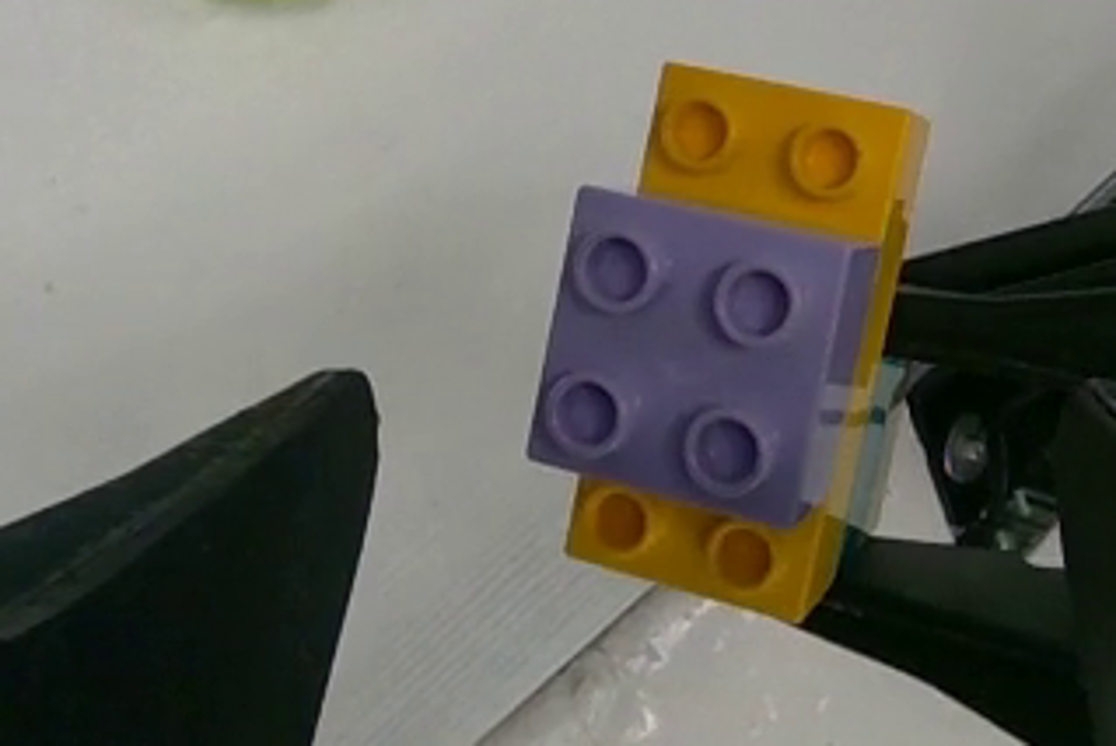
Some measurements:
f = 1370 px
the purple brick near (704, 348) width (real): 3.4 centimeters
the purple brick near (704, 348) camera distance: 15.4 centimeters
